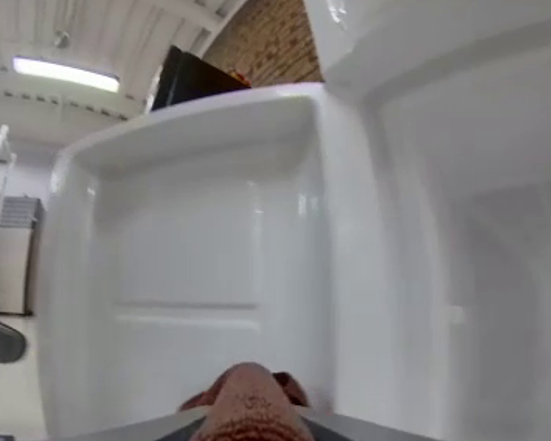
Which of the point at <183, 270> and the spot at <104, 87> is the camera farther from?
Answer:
the spot at <104, 87>
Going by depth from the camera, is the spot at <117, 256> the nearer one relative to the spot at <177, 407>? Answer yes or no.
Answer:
no
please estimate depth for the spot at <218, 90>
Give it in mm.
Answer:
~781 mm
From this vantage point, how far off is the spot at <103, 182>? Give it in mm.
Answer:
~223 mm
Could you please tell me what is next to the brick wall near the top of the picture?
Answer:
A black object is next to the brick wall.
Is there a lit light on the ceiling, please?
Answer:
Yes, there is.
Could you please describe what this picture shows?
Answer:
A reddish-brown, cloth-like item is at the bottom edge, in front of a glossy white molded surface with recessed sections, in an indoor space.
